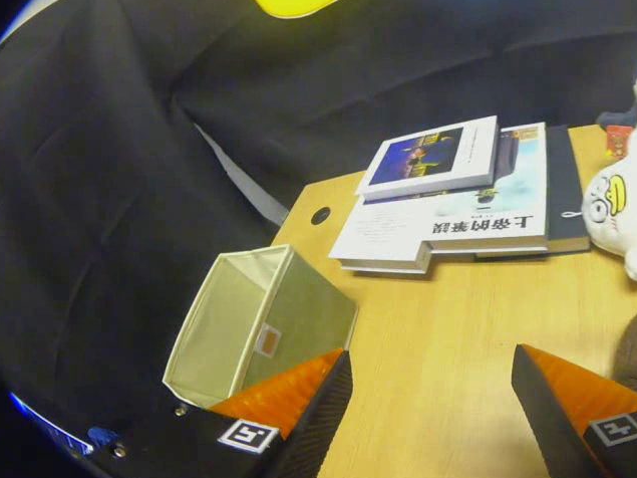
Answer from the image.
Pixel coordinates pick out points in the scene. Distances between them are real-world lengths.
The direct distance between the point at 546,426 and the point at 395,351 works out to 36.1 cm.
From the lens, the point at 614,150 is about 28.6 cm away.
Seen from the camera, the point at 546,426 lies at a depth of 7.4 cm.
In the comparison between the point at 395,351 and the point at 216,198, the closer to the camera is the point at 395,351.
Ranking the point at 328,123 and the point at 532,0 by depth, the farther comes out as the point at 328,123.
